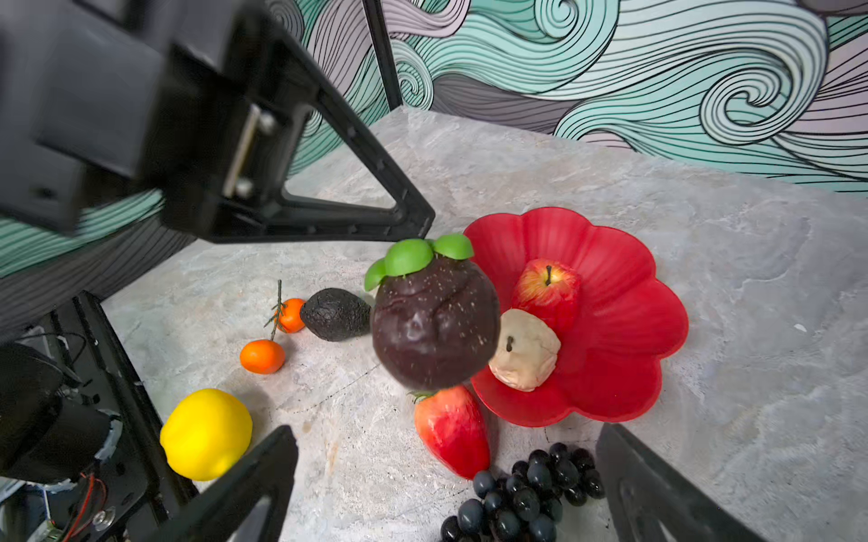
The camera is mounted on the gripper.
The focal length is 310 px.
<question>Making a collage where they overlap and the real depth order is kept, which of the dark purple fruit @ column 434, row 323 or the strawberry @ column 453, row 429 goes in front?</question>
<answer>The dark purple fruit</answer>
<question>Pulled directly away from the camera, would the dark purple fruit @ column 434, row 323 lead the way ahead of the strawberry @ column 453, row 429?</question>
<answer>No</answer>
